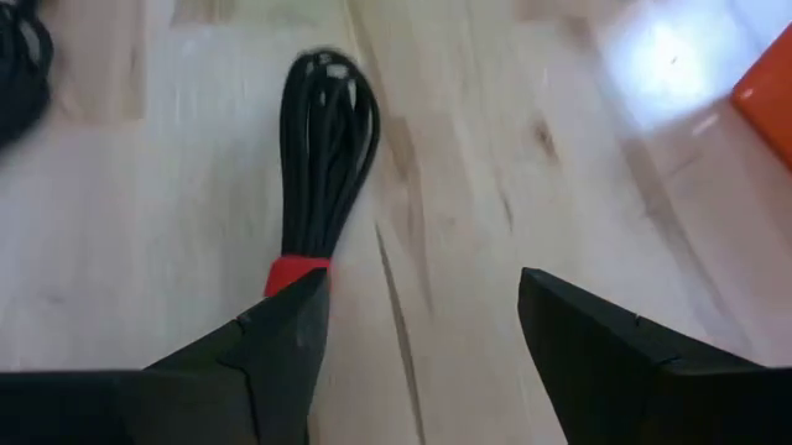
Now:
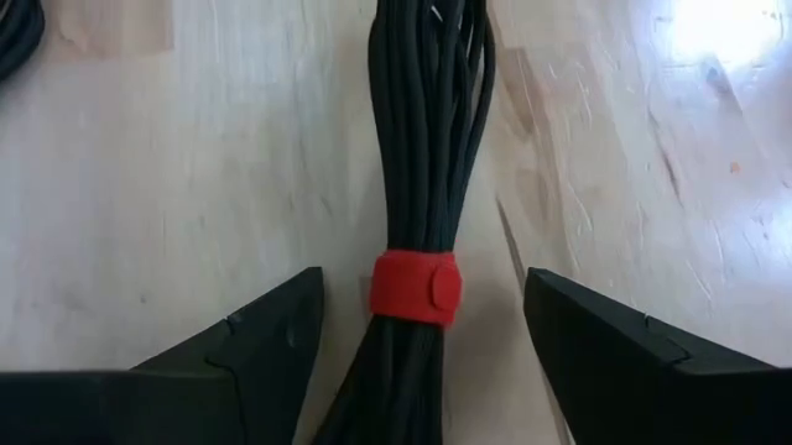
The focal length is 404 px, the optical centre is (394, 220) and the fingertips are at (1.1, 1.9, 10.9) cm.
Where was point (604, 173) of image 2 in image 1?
[457, 208]
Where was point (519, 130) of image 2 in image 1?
[396, 177]
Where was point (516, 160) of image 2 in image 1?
[392, 198]
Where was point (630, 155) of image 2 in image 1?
[478, 194]
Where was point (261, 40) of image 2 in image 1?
[211, 111]
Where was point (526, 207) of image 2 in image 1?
[397, 231]
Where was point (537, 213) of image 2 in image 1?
[405, 236]
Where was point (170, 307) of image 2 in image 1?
[130, 304]
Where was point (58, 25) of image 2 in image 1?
[59, 98]
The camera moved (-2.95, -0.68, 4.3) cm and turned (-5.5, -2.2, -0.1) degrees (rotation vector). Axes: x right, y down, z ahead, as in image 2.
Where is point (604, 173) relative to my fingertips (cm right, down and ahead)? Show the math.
In image 1: (457, 208)
Lens distortion: small
With the camera's turn undone = (457, 208) rotated by (5.5, 2.2, 0.1) degrees = (474, 169)
Parallax in x = 474 - 604 = -130 px
Pixels from centre = 474 - 394 = 80 px
Depth = (focal length · move right - pixels from centre · move ahead) / parallax = (404 · (-2.95) - 80 · 4.3) / (-130) = (-1191.8 - 344) / (-130) = -1535.8 / (-130) = 11.8 cm
Right of the camera = (x - centre x) · depth / focal length = (604 - 394) · 11.8 / 404 = 6.1 cm
Down from the camera = (y - centre y) · depth / focal length = (173 - 220) · 11.8 / 404 = -1.4 cm
From the fingertips = (right, down, depth) - fingertips = (6.1, -1.4, 11.8) - (1.1, 1.9, 10.9) = (5.0, -3.3, 0.9) cm
Between the fingers? no
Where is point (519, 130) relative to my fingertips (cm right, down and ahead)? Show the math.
In image 1: (396, 177)
Lens distortion: small
With the camera's turn undone = (396, 177) rotated by (5.5, 2.2, 0.1) degrees = (412, 137)
Parallax in x = 412 - 519 = -107 px
Pixels from centre = 412 - 394 = 18 px
Depth = (focal length · move right - pixels from centre · move ahead) / parallax = (404 · (-2.95) - 18 · 4.3) / (-107) = (-1191.8 - 77.4) / (-107) = -1269.2 / (-107) = 11.9 cm
Right of the camera = (x - centre x) · depth / focal length = (519 - 394) · 11.9 / 404 = 3.7 cm
Down from the camera = (y - centre y) · depth / focal length = (130 - 220) · 11.9 / 404 = -2.7 cm
From the fingertips = (right, down, depth) - fingertips = (3.7, -2.7, 11.9) - (1.1, 1.9, 10.9) = (2.6, -4.6, 1.0) cm
Between the fingers? no
